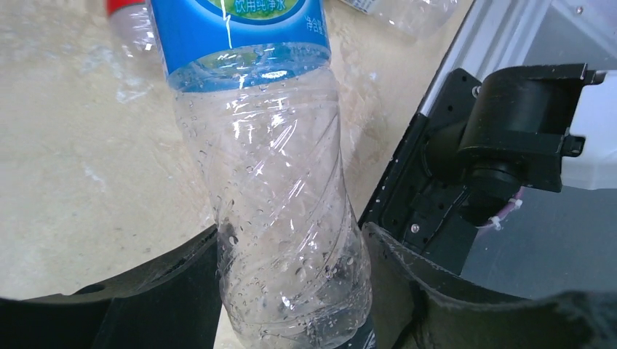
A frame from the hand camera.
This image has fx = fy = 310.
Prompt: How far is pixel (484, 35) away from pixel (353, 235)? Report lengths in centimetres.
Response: 37.0 cm

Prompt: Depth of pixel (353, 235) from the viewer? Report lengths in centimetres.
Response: 11.7 cm

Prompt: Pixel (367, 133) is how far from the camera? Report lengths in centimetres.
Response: 33.0 cm

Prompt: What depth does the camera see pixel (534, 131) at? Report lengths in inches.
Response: 7.9 in

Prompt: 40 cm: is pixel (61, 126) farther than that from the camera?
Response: No

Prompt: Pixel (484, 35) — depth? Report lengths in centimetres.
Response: 37.0 cm

